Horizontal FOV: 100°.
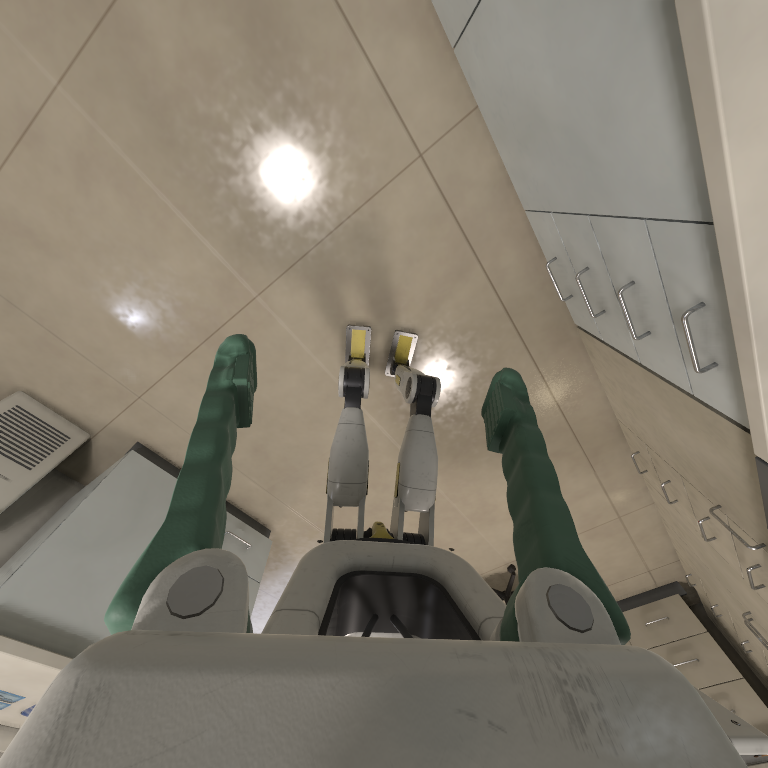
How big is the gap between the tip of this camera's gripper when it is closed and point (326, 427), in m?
1.521

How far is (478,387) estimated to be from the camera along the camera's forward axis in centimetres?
156.4

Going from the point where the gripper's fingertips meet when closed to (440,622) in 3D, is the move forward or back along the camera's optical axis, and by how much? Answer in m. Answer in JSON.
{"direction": "forward", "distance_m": 0.401}

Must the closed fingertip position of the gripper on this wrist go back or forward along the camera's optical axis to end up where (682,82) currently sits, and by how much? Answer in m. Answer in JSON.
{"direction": "forward", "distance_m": 0.239}

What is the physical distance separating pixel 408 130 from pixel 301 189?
0.407m

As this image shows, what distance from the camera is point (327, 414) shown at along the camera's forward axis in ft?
5.287

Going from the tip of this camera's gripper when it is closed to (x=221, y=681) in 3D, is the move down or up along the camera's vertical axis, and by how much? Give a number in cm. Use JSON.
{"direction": "down", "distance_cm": 4.3}

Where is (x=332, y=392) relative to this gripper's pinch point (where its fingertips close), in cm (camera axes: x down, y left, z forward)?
(4.5, 24.4, 137.2)

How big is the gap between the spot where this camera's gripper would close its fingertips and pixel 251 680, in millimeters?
141

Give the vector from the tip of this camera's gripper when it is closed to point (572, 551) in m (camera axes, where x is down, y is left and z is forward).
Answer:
(0.048, -0.054, -0.093)

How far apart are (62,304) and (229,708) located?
182.9cm

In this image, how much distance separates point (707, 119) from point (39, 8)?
5.294ft

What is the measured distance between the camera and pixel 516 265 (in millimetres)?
1284

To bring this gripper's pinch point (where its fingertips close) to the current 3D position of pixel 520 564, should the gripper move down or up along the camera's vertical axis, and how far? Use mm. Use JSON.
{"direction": "down", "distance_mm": 58}

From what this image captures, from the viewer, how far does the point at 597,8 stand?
459 mm

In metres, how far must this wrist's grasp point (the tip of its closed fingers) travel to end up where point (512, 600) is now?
0.118

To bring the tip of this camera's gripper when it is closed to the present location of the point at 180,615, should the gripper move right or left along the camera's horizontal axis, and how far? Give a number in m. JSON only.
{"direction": "left", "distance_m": 0.031}

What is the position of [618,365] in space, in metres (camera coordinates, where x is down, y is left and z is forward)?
(-0.067, -0.848, 1.159)

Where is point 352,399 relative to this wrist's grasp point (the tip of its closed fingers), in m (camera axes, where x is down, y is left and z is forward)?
(0.047, 0.084, 0.722)

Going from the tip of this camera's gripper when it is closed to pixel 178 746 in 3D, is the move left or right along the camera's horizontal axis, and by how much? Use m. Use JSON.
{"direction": "left", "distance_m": 0.020}
